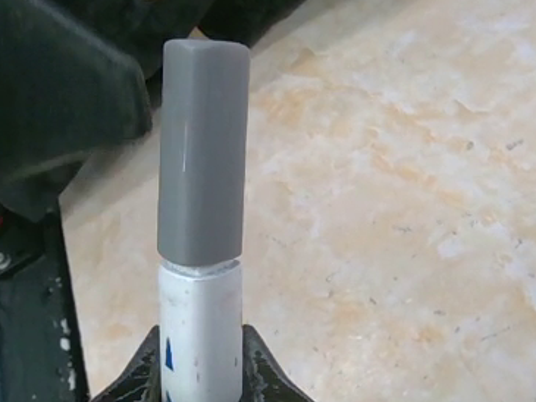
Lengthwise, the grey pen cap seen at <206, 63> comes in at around 0.029 m.
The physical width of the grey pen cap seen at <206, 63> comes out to 0.011 m.
